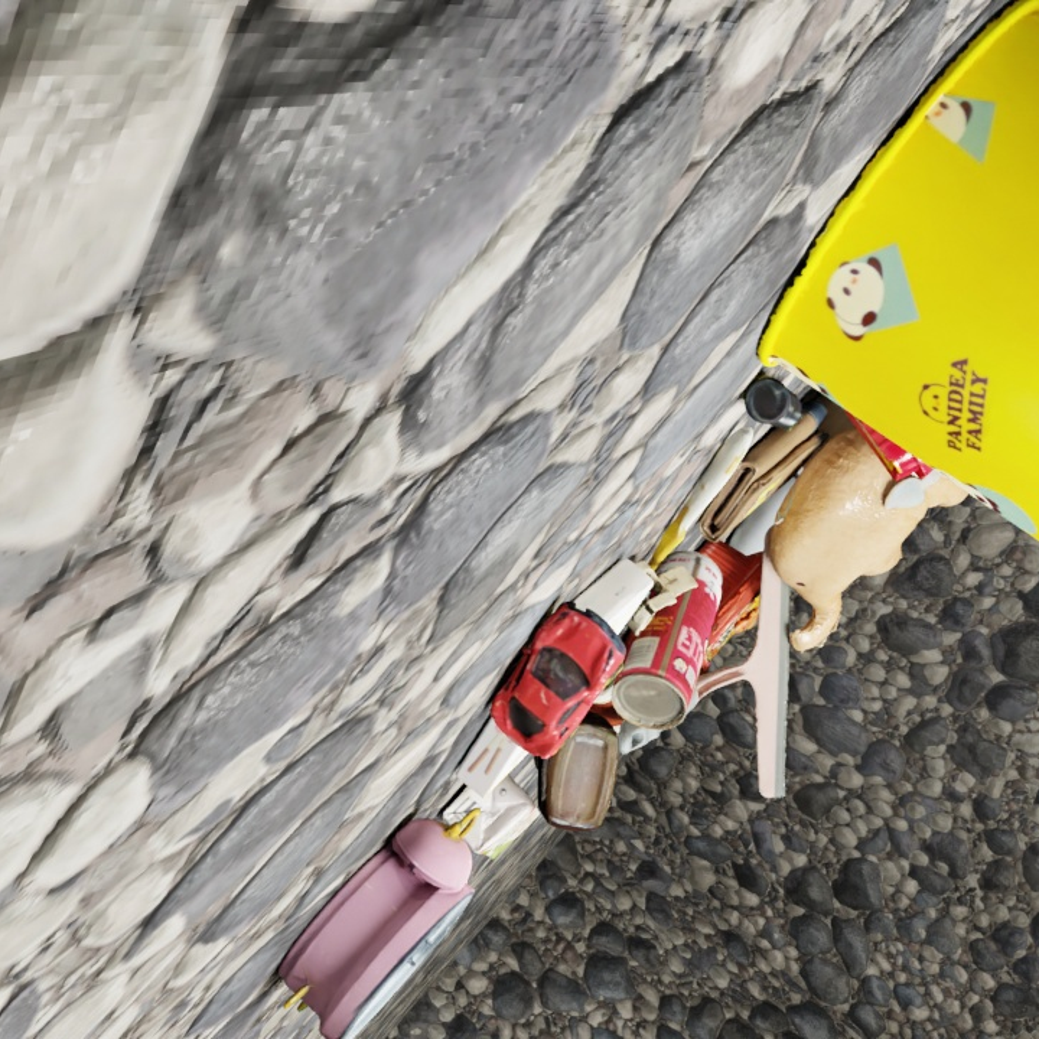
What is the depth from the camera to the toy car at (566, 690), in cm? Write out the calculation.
Edges: (599, 617), (511, 741)
Actual size across the line of sight ≈ 8.3 cm
Size in the image = √((599 − 511)² + (741 − 617)²) = 152 px
Focal length ≈ 1320 px
Distance from the camera = focal length × actual size ÷ size in the image = 1320 × 8.3 ÷ 152 = 72.1 cm
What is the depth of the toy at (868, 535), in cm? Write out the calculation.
Edges: (954, 479), (791, 646)
Actual size across the line of sight ≈ 18.9 cm
Size in the image = √((954 − 791)² + (646 − 479)²) = 233 px
Distance from the camera = focal length × actual size ÷ size in the image = 1320 × 18.9 ÷ 233 = 107.1 cm
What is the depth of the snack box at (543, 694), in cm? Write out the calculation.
Edges: (637, 561), (480, 796)
Actual size across the line of sight ≈ 17.2 cm
Size in the image = √((637 − 480)² + (796 − 561)²) = 283 px
Distance from the camera = focal length × actual size ÷ size in the image = 1320 × 17.2 ÷ 283 = 80.2 cm
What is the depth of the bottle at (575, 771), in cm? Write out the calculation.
Edges: (593, 712), (568, 831)
Actual size across the line of sight ≈ 8.6 cm
Size in the image = √((593 − 568)² + (831 − 712)²) = 122 px
Distance from the camera = focal length × actual size ÷ size in the image = 1320 × 8.6 ÷ 122 = 93.0 cm
